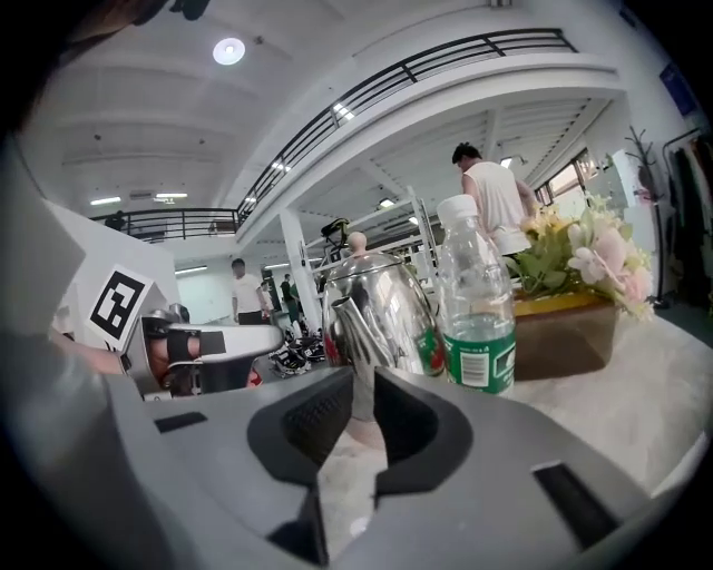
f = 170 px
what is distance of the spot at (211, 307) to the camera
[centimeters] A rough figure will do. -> 400 cm or so.
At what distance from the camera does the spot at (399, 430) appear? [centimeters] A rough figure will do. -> I'd estimate 9 cm.
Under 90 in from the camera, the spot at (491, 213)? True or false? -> true
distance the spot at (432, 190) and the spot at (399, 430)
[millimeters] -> approx 4756 mm
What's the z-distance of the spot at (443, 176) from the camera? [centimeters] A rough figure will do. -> Roughly 306 cm.
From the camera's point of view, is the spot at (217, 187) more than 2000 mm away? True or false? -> true
